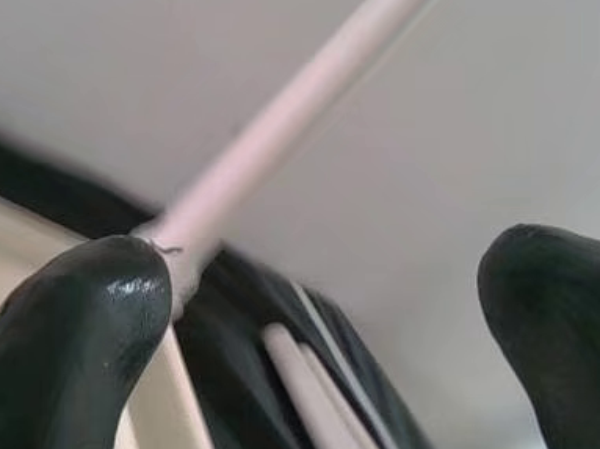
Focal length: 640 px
**Question:** Does pixel (63,393) appear closer to the camera than pixel (542,346) in this picture?
A: Yes B: No
**Answer:** A

**Question:** Camera-to-pixel (80,318) range?
A: 4 centimetres B: 7 centimetres
**Answer:** B

**Question:** Tell me the distance between the camera and pixel (545,410).
A: 9 centimetres B: 17 centimetres
**Answer:** A

**Question:** closer to camera: pixel (116,369) or pixel (531,229)?
A: pixel (116,369) B: pixel (531,229)
**Answer:** A

**Question:** i need the depth for pixel (563,431)
A: 17 centimetres B: 36 centimetres C: 8 centimetres
**Answer:** C

